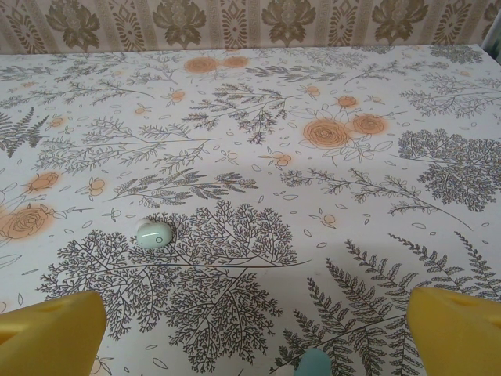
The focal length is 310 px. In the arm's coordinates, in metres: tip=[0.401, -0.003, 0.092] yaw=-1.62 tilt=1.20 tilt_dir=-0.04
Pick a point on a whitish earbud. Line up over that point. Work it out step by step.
Whitish earbud: at (155, 233)
Spot straight below the gripper: (260, 368)
Error right in the picture ≈ -0.062 m
Error up in the picture ≈ 0.072 m
Picture right, in the arm's axes = (cos(yaw), sin(yaw)) = (cos(-1.62), sin(-1.62)) = (-0.049, -0.999)
Picture up, in the arm's axes = (-sin(yaw), cos(yaw)) = (0.999, -0.049)
Move = error right × picture right + error up × picture up = -0.062 × (-0.049, -0.999) + 0.072 × (0.999, -0.049) = (0.075, 0.058) m
Goal = tip + move = (0.401, -0.003) + (0.075, 0.058) = (0.476, 0.055) m
Distance to move = √(0.075² + 0.058²) = 0.095 m
Already lined up (within 0.02 m)? 0.095 ≥ 0.02, so no
